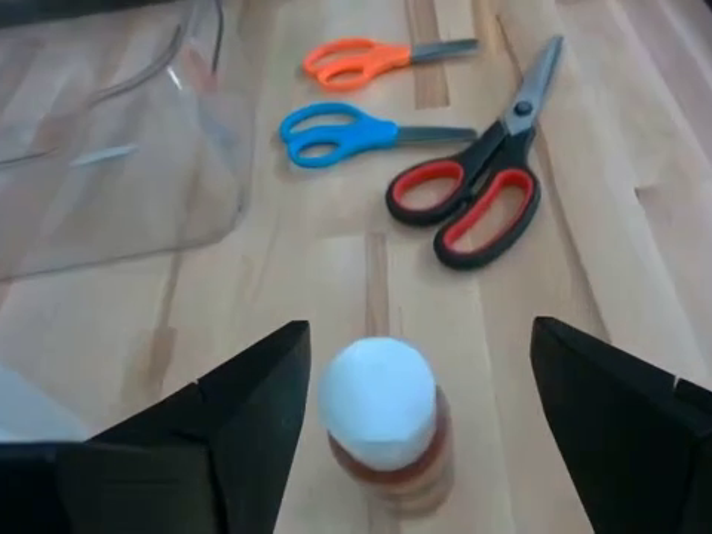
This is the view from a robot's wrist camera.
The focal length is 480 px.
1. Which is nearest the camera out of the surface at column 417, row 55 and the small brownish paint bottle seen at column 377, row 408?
the small brownish paint bottle seen at column 377, row 408
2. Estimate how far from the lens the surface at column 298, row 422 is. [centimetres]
9 cm
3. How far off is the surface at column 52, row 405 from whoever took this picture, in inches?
9 in
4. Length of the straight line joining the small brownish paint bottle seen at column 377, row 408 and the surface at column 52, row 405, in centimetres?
20 cm
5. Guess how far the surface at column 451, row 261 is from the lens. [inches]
9 in
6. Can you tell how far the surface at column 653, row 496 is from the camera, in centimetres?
7 cm
